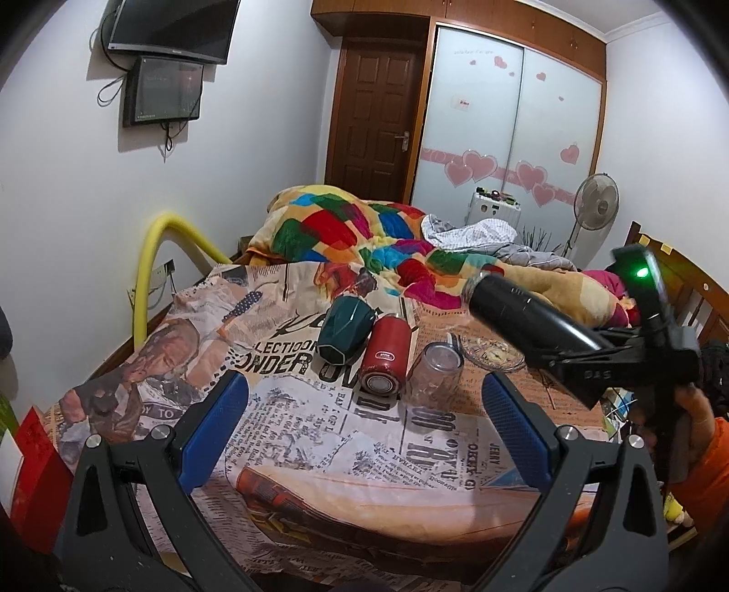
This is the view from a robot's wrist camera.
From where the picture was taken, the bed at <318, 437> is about 0.293 m away.
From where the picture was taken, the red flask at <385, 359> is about 0.334 m away.
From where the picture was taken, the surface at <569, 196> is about 1.759 m away.
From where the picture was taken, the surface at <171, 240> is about 1.094 m away.
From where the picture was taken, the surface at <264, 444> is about 0.273 m away.
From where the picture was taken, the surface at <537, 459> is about 0.060 m away.
